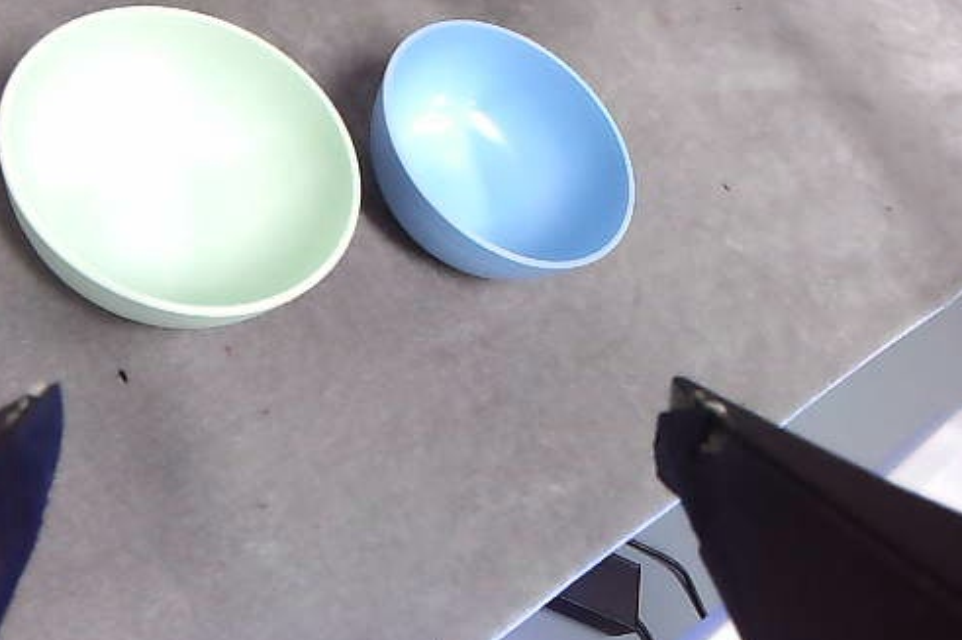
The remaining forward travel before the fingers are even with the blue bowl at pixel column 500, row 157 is 13.4 inches.
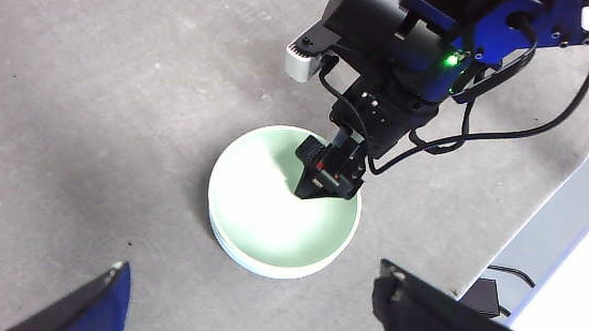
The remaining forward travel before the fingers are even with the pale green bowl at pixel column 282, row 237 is 12.5 inches.
